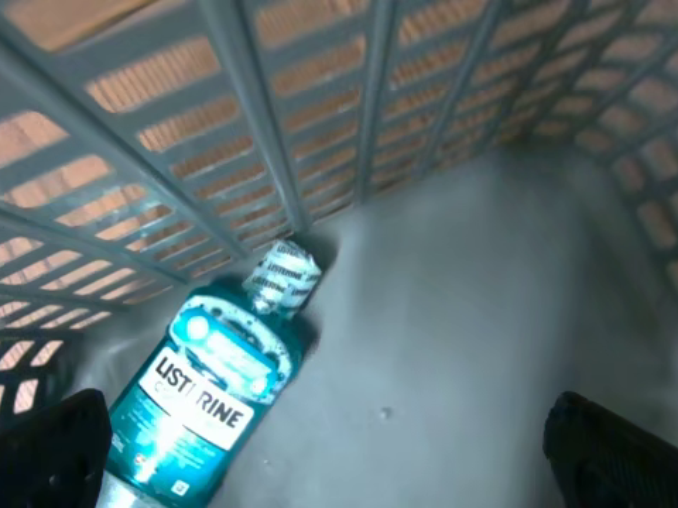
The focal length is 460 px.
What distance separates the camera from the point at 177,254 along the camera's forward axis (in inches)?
8.16

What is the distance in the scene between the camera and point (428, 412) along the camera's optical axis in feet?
0.873

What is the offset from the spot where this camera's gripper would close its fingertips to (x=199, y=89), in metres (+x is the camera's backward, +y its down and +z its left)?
(-0.008, -0.071, 0.028)

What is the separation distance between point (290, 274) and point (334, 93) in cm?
12.5

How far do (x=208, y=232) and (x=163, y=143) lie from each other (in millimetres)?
83

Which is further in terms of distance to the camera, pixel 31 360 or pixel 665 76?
pixel 31 360

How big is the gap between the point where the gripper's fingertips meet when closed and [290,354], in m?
0.148

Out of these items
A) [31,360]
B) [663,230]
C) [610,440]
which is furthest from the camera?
[663,230]

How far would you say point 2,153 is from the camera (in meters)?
0.092

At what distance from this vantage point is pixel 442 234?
0.275 meters

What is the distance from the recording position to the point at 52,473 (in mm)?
76

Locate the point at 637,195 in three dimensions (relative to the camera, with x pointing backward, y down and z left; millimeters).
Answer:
(-260, -33, -167)

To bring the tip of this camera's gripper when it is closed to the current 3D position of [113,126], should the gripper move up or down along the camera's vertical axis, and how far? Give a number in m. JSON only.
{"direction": "up", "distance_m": 0.063}

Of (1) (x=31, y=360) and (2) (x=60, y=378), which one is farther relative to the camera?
(2) (x=60, y=378)

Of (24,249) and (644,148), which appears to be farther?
(644,148)

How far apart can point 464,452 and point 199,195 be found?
0.684 feet

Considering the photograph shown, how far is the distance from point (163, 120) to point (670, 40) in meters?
0.204

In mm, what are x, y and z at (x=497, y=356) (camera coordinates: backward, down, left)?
(-269, 60, -92)

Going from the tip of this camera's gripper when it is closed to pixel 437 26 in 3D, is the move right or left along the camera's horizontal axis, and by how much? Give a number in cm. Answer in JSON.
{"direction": "right", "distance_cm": 3.1}

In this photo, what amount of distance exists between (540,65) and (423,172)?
0.279 ft

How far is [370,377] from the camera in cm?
26.8

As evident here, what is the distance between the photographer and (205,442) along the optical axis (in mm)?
229

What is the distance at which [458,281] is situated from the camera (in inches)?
10.76

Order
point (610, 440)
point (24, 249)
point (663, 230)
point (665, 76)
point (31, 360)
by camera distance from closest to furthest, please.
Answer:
point (610, 440) → point (24, 249) → point (665, 76) → point (31, 360) → point (663, 230)

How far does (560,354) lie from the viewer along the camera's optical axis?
26.9 centimetres

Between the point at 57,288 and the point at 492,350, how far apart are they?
0.226 metres

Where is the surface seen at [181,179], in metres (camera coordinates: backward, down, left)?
(-0.141, -0.023, 0.049)
